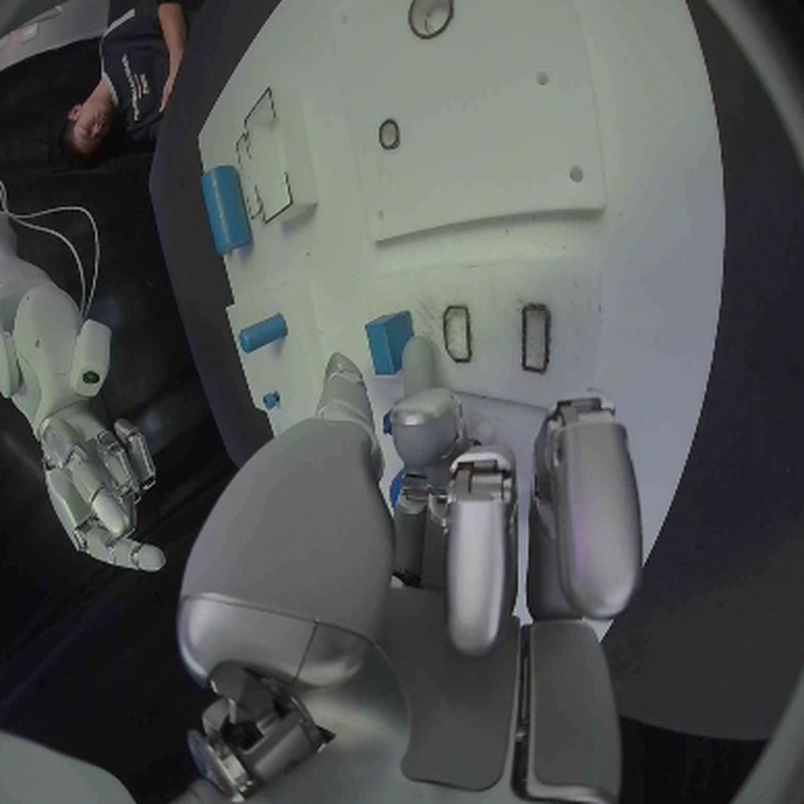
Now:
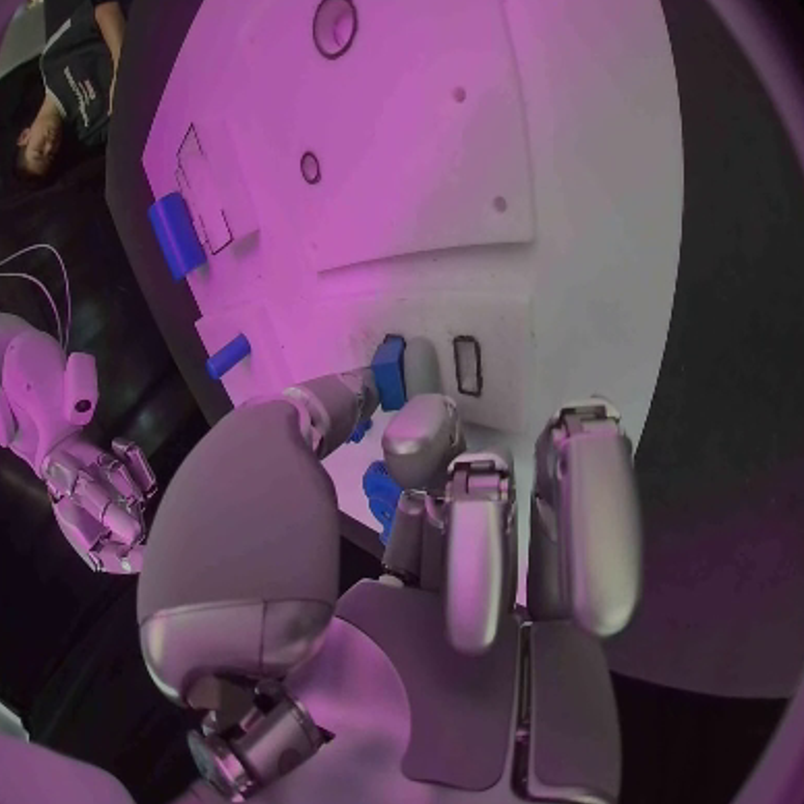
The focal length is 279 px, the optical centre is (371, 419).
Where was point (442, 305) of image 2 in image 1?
[513, 272]
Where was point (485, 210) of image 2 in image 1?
[562, 179]
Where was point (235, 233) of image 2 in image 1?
[295, 197]
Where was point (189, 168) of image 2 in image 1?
[254, 137]
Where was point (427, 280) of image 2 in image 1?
[499, 249]
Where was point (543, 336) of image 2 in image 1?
[611, 306]
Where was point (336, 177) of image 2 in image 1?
[416, 144]
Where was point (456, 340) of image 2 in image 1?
[526, 309]
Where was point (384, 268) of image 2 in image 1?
[453, 237]
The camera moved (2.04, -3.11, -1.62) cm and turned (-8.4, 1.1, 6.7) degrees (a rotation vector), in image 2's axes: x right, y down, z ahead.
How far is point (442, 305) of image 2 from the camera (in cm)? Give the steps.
In image 1: (513, 272)
Lens distortion: too large to triangulate
Estimated depth: about 10.8 cm
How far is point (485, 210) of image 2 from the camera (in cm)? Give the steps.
In image 1: (562, 179)
Lens distortion: too large to triangulate
Estimated depth: about 7.7 cm
